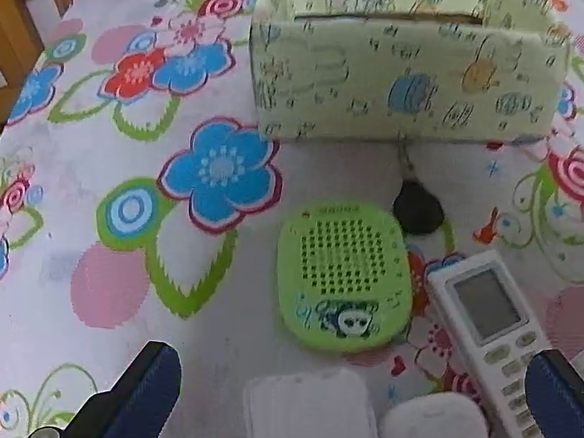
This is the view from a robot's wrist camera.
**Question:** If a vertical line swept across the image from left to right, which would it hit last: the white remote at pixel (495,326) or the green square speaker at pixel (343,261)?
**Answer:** the white remote

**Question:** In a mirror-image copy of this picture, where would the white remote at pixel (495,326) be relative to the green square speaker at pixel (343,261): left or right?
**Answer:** left

